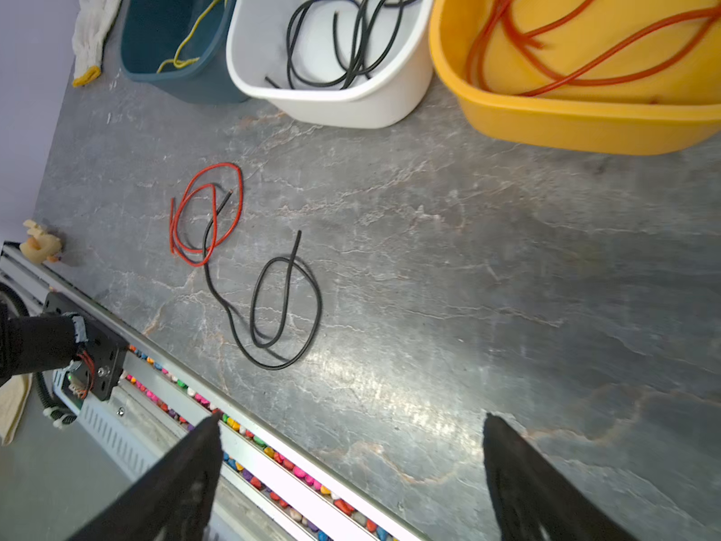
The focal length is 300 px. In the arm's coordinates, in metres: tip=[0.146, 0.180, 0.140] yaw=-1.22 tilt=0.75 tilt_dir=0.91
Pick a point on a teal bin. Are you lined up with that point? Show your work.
Teal bin: at (158, 23)
Going straight down, the gripper lands at: (430, 363)
Gap right in the image: about -0.275 m
Gap up in the image: about 0.328 m
Image right, in the arm's axes = (cos(yaw), sin(yaw)) = (cos(-1.22), sin(-1.22)) = (0.344, -0.939)
Image up, in the arm's axes = (-sin(yaw), cos(yaw)) = (0.939, 0.344)
Move = gap right * image right + gap up * image up = -0.275 * (0.344, -0.939) + 0.328 * (0.939, 0.344) = (0.213, 0.371) m
New position = tip + move = (0.146, 0.180) + (0.213, 0.371) = (0.359, 0.551) m
Distance to move = sqrt(0.213^2 + 0.371^2) = 0.428 m
Lined up (within 0.02 m)? 0.428 >= 0.02, so no
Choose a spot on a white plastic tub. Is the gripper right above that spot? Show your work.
White plastic tub: at (381, 100)
Going straight down, the gripper lands at: (430, 363)
Gap right in the image: about -0.016 m
Gap up in the image: about 0.161 m
Image right, in the arm's axes = (cos(yaw), sin(yaw)) = (cos(-1.22), sin(-1.22)) = (0.344, -0.939)
Image up, in the arm's axes = (-sin(yaw), cos(yaw)) = (0.939, 0.344)
Move = gap right * image right + gap up * image up = -0.016 * (0.344, -0.939) + 0.161 * (0.939, 0.344) = (0.146, 0.070) m
New position = tip + move = (0.146, 0.180) + (0.146, 0.070) = (0.292, 0.250) m
Distance to move = sqrt(0.146^2 + 0.070^2) = 0.162 m
Lined up (within 0.02 m)? 0.162 >= 0.02, so no
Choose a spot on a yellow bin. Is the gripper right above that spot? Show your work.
Yellow bin: at (660, 113)
Going straight down, the gripper lands at: (430, 363)
Gap right in the image: about 0.108 m
Gap up in the image: about 0.108 m
Image right, in the arm's axes = (cos(yaw), sin(yaw)) = (cos(-1.22), sin(-1.22)) = (0.344, -0.939)
Image up, in the arm's axes = (-sin(yaw), cos(yaw)) = (0.939, 0.344)
Move = gap right * image right + gap up * image up = 0.108 * (0.344, -0.939) + 0.108 * (0.939, 0.344) = (0.139, -0.064) m
New position = tip + move = (0.146, 0.180) + (0.139, -0.064) = (0.285, 0.116) m
Distance to move = sqrt(0.139^2 + (-0.064)^2) = 0.153 m
Lined up (within 0.02 m)? 0.153 >= 0.02, so no
